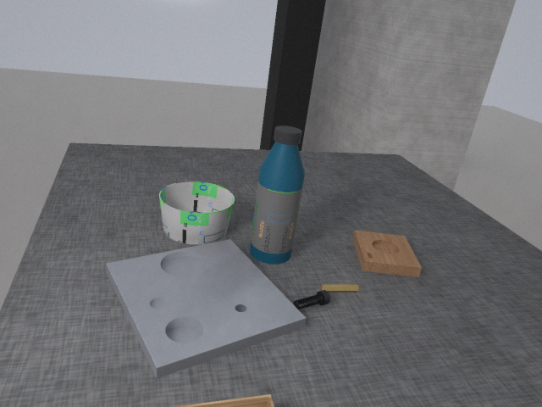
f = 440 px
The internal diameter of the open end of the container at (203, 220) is 9.4 cm.
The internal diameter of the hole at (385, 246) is 3.6 cm.
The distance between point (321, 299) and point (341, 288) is 4.1 cm.
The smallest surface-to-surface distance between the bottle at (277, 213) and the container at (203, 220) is 3.5 cm.
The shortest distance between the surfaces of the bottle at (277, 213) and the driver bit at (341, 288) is 6.2 cm.
